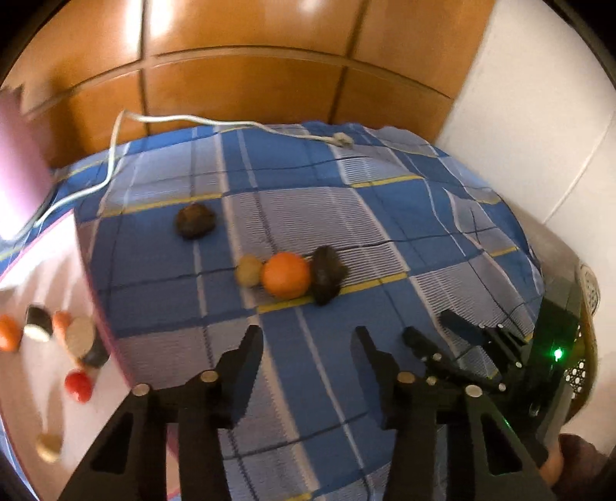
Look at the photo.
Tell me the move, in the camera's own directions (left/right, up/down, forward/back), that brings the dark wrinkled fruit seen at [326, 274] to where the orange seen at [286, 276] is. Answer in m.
Left by 0.031 m, then down by 0.001 m, then back by 0.003 m
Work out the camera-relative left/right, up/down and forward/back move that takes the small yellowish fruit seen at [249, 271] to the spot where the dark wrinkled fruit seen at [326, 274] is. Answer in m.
Right by 0.063 m, then down by 0.003 m, then back by 0.012 m
